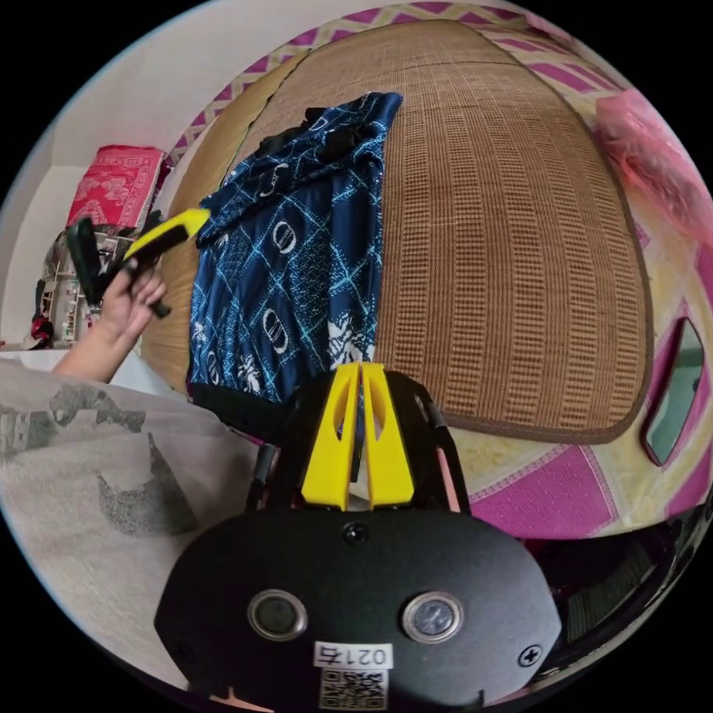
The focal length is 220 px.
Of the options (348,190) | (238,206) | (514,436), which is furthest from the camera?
(238,206)

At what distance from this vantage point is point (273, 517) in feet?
0.15

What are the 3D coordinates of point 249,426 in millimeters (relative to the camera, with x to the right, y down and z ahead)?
(-171, 109, 314)

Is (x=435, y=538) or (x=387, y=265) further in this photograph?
(x=387, y=265)

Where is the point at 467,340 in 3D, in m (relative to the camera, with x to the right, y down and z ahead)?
(0.100, -0.015, 0.181)

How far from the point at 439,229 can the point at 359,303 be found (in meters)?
0.11

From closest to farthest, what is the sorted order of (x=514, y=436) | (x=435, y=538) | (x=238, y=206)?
1. (x=435, y=538)
2. (x=514, y=436)
3. (x=238, y=206)

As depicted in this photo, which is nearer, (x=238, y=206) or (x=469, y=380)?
(x=469, y=380)

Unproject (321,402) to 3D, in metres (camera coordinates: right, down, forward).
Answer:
(-0.015, 0.019, 0.092)

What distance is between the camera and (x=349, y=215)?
221mm

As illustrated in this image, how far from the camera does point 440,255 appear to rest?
19.1 centimetres

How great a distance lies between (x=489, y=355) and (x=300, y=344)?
0.21 meters

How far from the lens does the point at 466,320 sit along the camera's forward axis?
0.18 m

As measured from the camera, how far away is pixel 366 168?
0.684ft

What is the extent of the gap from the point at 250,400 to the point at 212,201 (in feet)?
1.50

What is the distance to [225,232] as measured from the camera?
0.36 meters

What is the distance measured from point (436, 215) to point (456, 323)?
11.6 cm

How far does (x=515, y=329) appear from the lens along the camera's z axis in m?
0.16

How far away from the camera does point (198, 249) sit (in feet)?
1.33

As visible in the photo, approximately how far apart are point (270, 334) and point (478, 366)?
0.26 metres

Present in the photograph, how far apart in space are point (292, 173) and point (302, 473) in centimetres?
37.4

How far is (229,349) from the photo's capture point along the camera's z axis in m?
0.34

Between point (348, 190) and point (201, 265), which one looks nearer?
point (348, 190)
